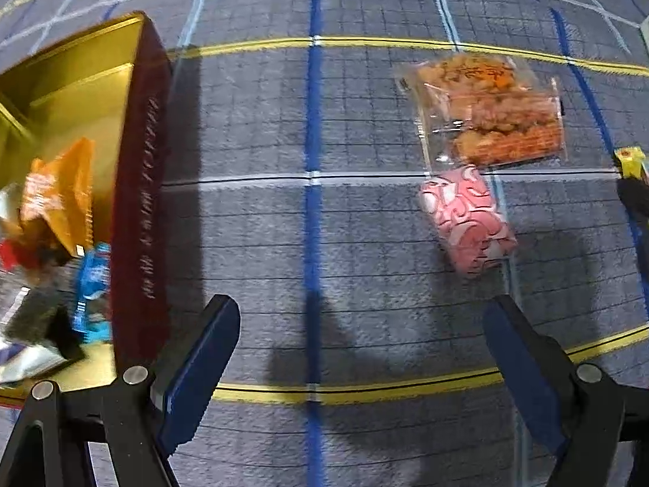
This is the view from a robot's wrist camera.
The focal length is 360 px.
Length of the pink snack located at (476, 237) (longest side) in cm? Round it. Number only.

5

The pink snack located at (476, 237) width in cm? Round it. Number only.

3

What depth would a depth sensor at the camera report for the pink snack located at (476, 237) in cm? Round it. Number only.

16

